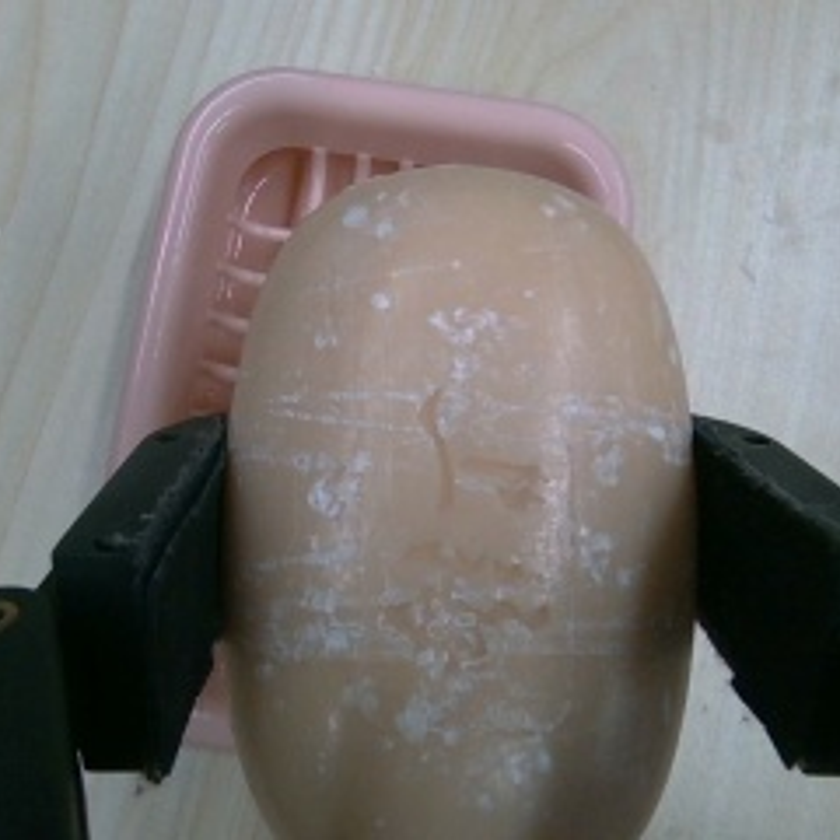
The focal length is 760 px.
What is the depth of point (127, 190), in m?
0.171
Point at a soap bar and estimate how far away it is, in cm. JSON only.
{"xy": [460, 491], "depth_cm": 7.5}
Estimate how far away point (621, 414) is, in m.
0.079
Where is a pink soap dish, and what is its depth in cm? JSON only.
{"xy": [295, 131], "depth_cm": 14.2}
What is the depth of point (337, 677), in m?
0.074
